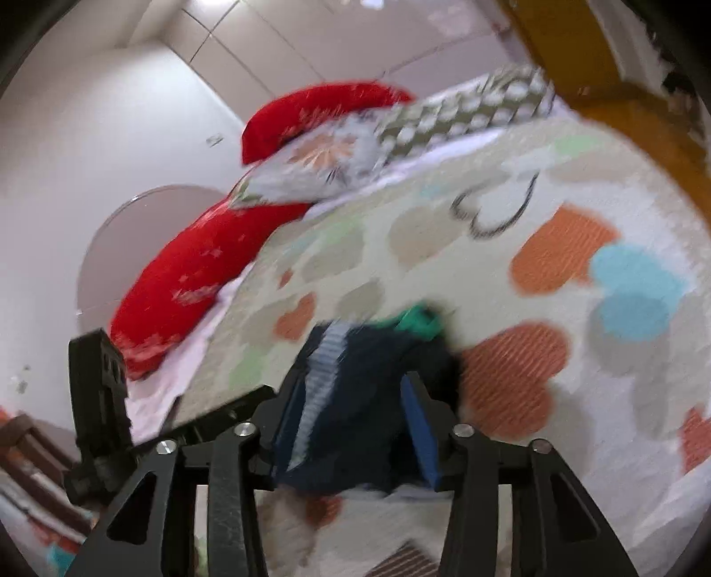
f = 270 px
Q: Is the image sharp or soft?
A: Soft and somewhat blurry
Q: What is the depth value of the spot at (369, 400)? Tell me briefly.
A: Close to 6.5 in.
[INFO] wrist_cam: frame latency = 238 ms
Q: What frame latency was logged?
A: The logged frame latency was 238 ms.
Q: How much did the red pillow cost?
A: Can't tell from the photo
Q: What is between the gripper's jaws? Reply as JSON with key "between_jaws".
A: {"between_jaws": "dark folded cloth"}
Q: If I drew a straight line from the point at (557, 333) to the spot at (369, 400), how long would it be? Tell me briefly.
A: Looks like 5.6 in.
